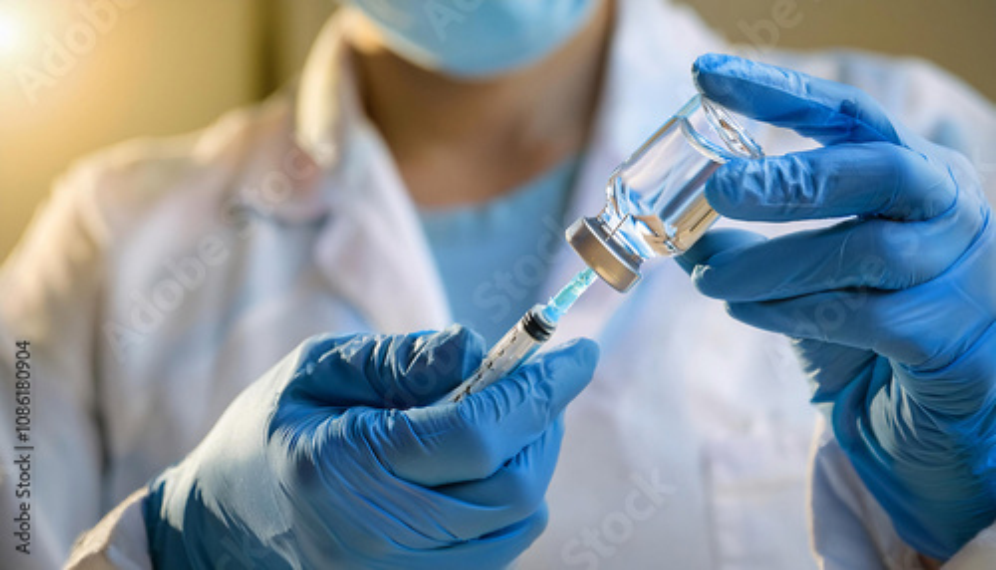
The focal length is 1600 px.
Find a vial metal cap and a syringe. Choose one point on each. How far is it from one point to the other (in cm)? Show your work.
Vial metal cap: pixel (604, 254), depth ≈ 42.4 cm
Syringe: pixel (522, 337), depth ≈ 42.8 cm
Offset across the image ≈ 3.1 cm
Depth offset = 42.8 − 42.4 = 0.4 cm
Straight-line distance = √(offset across the image² + depth offset²) = √(3.1² + 0.4²) = 3.1 cm
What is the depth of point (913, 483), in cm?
46.1
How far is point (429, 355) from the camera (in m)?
0.430
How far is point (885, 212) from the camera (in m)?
0.422
